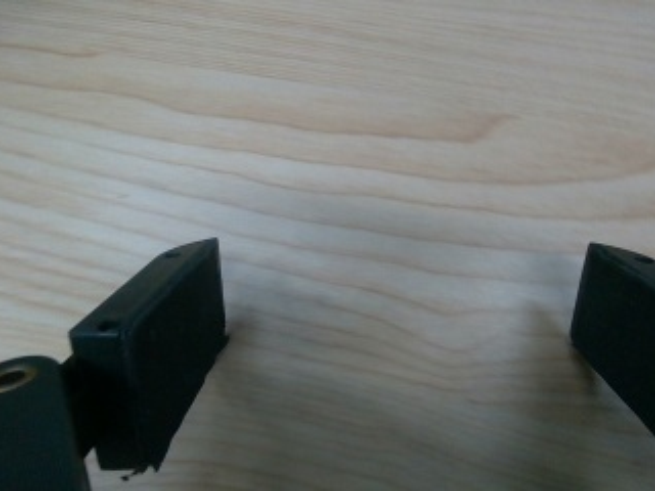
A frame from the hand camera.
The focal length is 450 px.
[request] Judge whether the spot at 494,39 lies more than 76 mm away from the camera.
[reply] Yes
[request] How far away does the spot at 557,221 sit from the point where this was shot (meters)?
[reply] 0.113 m from the camera.
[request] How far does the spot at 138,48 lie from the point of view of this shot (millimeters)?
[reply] About 151 mm.
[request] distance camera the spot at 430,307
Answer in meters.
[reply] Approximately 0.104 m.
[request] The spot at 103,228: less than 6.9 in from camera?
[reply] Yes
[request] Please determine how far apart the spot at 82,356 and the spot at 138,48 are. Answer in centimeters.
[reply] 12.4 cm or so.
